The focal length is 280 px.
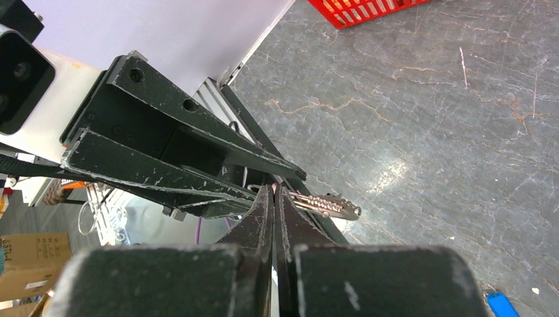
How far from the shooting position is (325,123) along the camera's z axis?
1.732 feet

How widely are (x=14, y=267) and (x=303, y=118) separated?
108.07 inches

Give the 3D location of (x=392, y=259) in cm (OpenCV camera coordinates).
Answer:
(1.3, 1.2, 3.3)

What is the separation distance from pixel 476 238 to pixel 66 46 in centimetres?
72.8

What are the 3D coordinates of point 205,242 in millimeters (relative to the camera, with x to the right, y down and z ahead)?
(-160, 185, 628)

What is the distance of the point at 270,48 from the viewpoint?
24.99 inches

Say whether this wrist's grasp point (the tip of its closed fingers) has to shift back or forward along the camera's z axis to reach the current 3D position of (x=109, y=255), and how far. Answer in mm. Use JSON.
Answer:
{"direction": "back", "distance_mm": 116}

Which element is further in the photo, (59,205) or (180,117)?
(59,205)

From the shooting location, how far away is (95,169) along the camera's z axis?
143 mm

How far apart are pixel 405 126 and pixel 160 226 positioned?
2.005ft

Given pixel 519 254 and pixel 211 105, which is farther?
pixel 211 105

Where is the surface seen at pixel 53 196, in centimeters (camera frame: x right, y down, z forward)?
(-98.3, 16.3, 123.0)

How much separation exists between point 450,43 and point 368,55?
0.419ft

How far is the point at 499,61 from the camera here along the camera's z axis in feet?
1.31

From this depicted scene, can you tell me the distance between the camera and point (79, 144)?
140 mm

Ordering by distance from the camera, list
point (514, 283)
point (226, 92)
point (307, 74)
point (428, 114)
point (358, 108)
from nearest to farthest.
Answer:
1. point (514, 283)
2. point (428, 114)
3. point (358, 108)
4. point (307, 74)
5. point (226, 92)

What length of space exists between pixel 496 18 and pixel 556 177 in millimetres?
238

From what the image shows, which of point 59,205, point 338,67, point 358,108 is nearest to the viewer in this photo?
point 358,108

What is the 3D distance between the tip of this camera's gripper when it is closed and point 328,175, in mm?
369

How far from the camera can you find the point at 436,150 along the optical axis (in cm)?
42.2

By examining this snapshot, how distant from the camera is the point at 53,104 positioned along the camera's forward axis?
0.511ft

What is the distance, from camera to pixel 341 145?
0.50 m

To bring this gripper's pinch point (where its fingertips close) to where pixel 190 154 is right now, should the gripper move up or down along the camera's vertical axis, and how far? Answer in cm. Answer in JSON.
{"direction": "up", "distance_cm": 2.1}

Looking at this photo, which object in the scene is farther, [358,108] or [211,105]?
[211,105]

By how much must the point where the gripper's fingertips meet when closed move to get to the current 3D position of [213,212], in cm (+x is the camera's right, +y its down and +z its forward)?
(-4.4, 2.1, 5.5)

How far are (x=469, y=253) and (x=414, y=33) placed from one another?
349mm

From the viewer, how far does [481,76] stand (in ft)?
1.34
